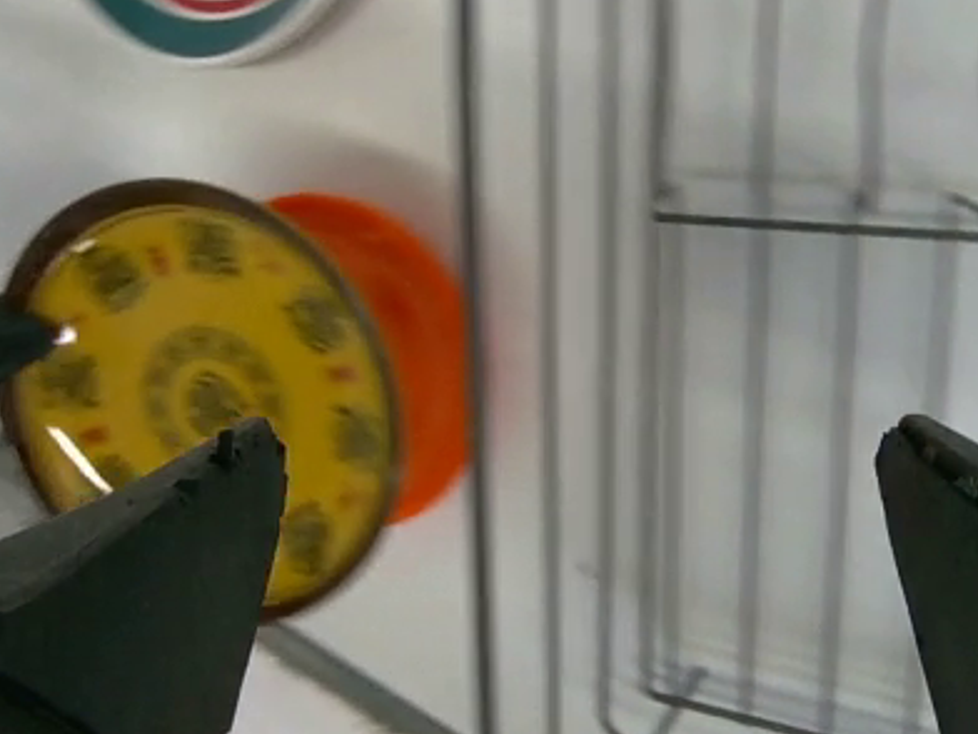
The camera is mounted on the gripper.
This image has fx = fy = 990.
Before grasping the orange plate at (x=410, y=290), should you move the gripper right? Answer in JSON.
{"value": false}
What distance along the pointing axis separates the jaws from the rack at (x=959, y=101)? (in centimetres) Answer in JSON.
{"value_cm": 17.1}
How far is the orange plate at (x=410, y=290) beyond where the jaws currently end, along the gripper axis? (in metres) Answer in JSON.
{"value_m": 0.188}
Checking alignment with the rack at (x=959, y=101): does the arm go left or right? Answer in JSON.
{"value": "right"}
